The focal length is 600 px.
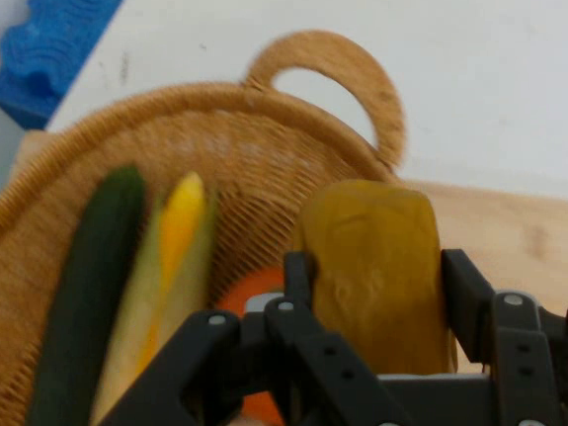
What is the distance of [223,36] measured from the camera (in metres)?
0.482

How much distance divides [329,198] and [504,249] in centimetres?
24.9

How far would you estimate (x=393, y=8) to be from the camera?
1.596ft

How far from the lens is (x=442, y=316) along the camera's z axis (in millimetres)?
177

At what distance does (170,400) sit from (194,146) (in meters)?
0.313

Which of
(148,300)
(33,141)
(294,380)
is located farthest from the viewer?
(33,141)

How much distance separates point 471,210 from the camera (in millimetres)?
419

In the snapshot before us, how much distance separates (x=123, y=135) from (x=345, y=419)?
33.1cm

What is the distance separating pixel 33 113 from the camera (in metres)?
0.590

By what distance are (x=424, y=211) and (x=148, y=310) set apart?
0.708ft

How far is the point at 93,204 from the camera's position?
1.285ft

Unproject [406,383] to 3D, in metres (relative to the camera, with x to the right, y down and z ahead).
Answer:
(0.024, 0.033, 0.116)

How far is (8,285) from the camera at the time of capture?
0.383 m

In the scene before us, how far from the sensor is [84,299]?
361 mm

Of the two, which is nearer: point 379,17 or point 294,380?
point 294,380

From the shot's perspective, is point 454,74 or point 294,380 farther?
point 454,74

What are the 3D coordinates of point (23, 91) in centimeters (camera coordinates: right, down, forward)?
(-25.7, -12.0, 59.3)

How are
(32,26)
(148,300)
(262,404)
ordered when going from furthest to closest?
(32,26) → (148,300) → (262,404)

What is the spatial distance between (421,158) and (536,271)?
11.2 centimetres

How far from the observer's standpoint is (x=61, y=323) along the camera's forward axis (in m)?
0.356

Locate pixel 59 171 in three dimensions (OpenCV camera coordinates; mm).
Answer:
(-143, -27, 383)

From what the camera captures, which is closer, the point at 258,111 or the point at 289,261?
the point at 289,261
